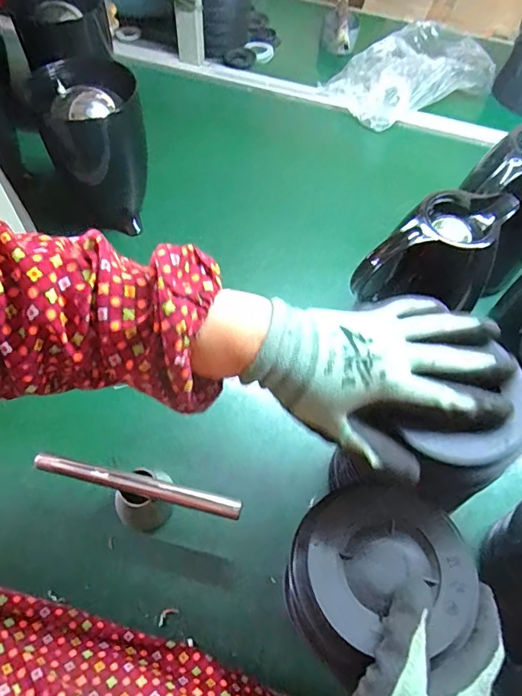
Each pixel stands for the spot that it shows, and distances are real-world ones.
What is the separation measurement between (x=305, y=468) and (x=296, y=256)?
27.65 inches

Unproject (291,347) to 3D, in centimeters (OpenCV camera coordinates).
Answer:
(2.0, 0.0, 30.9)

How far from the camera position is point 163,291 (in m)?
0.28

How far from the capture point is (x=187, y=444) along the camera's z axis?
53.9 cm

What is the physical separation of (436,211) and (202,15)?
64.3cm

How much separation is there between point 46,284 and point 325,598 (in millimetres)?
265

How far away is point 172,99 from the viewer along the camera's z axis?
91.7cm

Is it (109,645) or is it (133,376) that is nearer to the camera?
(133,376)

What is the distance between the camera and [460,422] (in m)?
0.33

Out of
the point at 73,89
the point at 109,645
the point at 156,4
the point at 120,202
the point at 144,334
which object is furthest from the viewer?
the point at 156,4

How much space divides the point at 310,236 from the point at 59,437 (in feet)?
2.47

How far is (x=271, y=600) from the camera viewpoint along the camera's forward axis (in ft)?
1.50

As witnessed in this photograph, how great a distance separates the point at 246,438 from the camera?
0.55 m

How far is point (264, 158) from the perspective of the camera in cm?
99.2

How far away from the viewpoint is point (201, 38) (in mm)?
874

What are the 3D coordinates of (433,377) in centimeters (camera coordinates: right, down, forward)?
(11.9, 2.0, 32.4)

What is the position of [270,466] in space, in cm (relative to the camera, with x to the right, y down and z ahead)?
(1.0, 13.4, 53.2)

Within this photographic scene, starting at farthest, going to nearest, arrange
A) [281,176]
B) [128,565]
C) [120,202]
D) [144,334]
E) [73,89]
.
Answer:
[281,176] → [120,202] → [73,89] → [128,565] → [144,334]

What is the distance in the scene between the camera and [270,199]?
3.475ft

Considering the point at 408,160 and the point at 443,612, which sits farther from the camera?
the point at 408,160

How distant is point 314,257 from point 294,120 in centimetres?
30.5

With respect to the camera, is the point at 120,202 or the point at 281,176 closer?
the point at 120,202

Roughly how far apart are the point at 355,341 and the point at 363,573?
15.8cm
